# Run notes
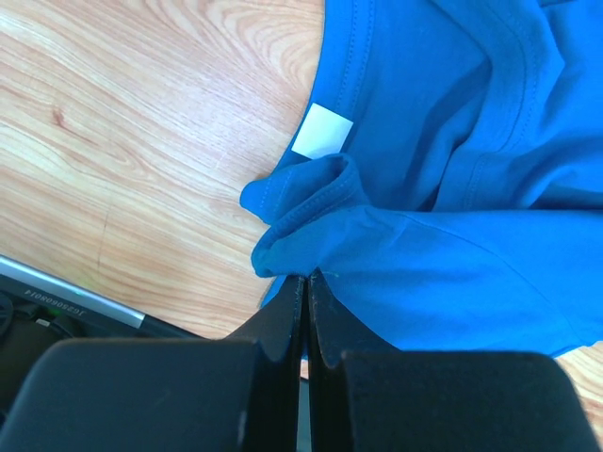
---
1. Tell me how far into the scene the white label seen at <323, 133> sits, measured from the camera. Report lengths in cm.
About 18.5 cm.
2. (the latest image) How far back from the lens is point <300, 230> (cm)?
About 17.2 cm.
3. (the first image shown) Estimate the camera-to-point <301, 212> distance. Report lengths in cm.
About 17.7 cm.
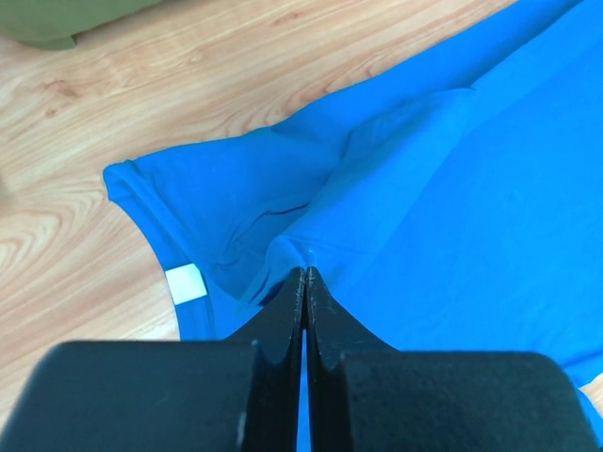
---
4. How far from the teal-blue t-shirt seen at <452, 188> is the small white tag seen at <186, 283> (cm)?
About 22.6 cm.
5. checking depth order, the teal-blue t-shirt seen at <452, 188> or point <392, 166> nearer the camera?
Point <392, 166>.
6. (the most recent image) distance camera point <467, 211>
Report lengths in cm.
About 30.6 cm.
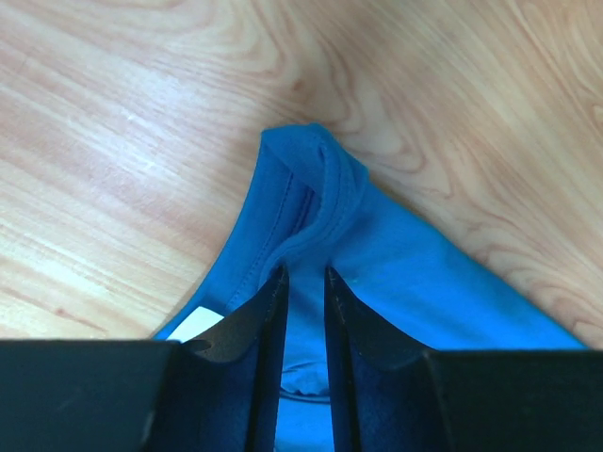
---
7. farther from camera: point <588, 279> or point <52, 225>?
Point <588, 279>.
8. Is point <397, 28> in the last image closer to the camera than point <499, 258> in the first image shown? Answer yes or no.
Yes.
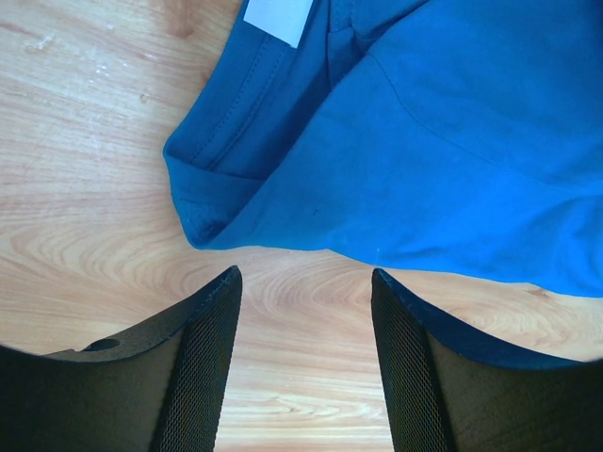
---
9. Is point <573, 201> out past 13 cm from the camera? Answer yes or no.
Yes.
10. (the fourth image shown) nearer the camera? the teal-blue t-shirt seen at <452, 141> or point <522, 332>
The teal-blue t-shirt seen at <452, 141>.
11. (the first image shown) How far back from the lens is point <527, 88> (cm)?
About 17.2 cm.
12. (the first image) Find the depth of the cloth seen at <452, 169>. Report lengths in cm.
About 18.8 cm.
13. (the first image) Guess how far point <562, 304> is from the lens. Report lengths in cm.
About 20.3 cm.
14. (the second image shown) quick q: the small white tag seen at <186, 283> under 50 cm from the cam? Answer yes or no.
Yes.
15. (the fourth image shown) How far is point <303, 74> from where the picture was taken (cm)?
About 15.2 cm.
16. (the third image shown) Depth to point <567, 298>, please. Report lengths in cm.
About 17.9 cm.
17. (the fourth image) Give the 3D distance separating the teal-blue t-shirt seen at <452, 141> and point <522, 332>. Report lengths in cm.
About 18.4 cm.
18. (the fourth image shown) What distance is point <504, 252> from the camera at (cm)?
About 22.6 cm.
